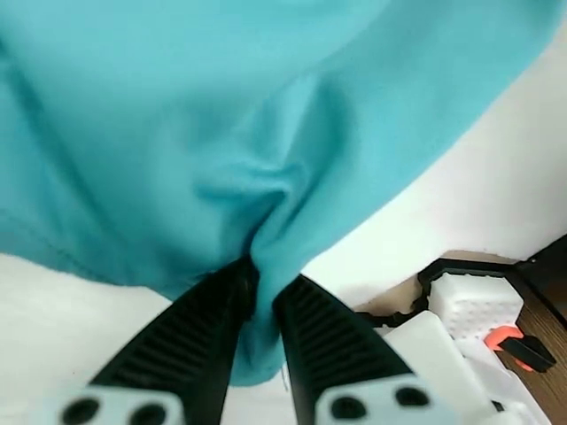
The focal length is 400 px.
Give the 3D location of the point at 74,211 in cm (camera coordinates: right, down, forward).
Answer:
(-6.7, -0.1, 13.0)

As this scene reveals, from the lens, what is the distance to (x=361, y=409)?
0.240ft

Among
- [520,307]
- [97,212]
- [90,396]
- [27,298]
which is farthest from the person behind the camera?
[520,307]

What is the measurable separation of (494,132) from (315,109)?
89 millimetres

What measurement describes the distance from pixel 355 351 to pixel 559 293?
0.219 m

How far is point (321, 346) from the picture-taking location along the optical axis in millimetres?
93

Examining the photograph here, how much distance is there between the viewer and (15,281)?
0.160 meters

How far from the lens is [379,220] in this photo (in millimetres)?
186

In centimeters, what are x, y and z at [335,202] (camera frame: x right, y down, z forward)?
(1.7, -0.3, 13.0)

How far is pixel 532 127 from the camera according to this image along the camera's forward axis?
172 mm

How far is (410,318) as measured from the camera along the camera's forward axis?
241 millimetres

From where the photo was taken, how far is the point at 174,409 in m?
0.071

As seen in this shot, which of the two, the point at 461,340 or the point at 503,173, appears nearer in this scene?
the point at 503,173

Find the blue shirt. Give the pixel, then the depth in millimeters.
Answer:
[267, 133], 127 millimeters

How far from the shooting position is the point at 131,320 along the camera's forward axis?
190 millimetres

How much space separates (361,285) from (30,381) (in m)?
0.174

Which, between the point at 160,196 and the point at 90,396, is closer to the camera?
the point at 90,396

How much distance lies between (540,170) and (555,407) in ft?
0.550
